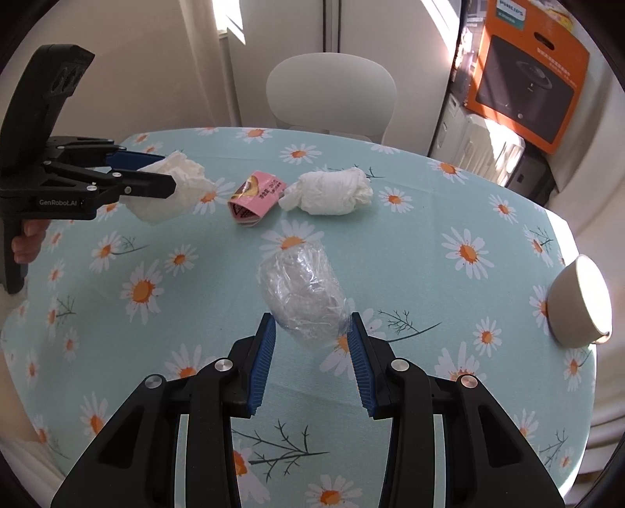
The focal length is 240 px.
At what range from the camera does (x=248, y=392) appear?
2.73 inches

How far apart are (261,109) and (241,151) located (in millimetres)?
975

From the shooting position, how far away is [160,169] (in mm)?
158

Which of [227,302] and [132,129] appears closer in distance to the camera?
[227,302]

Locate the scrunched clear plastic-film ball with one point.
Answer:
(302, 296)

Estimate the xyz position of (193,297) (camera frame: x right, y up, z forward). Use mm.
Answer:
(-101, -33, 196)

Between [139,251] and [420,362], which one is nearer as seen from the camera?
[420,362]

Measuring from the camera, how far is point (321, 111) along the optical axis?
2.101ft

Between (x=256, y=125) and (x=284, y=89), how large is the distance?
2.034 ft

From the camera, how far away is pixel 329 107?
623 millimetres

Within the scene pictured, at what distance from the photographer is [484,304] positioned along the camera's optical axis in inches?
7.16

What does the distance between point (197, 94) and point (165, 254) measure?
0.695m

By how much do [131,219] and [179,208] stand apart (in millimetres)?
157

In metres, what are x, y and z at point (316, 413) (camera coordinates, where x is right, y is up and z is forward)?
(0.007, -0.108, 0.146)

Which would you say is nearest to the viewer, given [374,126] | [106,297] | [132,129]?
[106,297]

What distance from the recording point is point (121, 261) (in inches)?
8.64

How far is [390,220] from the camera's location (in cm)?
23.8

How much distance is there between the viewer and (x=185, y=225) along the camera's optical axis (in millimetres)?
243
